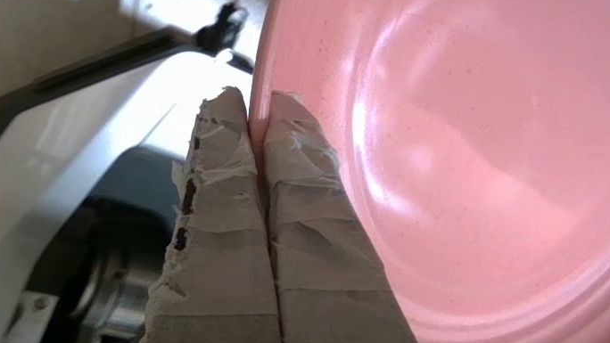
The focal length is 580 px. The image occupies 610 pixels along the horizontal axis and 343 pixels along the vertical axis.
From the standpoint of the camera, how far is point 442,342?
0.628ft

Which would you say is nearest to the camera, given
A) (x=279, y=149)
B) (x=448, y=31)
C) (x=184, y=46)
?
(x=279, y=149)

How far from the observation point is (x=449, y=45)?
17.3cm

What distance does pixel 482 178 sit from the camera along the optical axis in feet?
0.623

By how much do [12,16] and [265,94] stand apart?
1.856ft

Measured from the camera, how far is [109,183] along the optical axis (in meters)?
0.463

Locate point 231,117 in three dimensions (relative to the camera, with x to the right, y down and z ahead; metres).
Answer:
(-0.017, -0.013, 0.133)

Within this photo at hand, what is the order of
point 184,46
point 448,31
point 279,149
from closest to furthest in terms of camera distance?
point 279,149 < point 448,31 < point 184,46

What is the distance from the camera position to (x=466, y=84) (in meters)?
0.179

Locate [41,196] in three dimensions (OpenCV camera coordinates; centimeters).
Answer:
(-21.0, 2.1, 43.9)

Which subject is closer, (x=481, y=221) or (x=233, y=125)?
(x=233, y=125)

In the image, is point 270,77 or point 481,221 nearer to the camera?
point 270,77

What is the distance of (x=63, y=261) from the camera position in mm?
505

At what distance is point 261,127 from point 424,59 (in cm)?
6.1

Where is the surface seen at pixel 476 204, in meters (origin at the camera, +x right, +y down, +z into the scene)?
(0.052, 0.010, 0.191)

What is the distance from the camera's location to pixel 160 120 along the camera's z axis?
464 mm

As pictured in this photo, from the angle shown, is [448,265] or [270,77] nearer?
[270,77]

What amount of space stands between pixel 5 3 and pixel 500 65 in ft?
1.865

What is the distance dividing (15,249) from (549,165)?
0.404 meters

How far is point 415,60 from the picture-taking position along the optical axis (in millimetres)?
170

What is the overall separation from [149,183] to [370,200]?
34.2 centimetres

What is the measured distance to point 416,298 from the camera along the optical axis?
188mm

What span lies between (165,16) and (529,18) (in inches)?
21.90
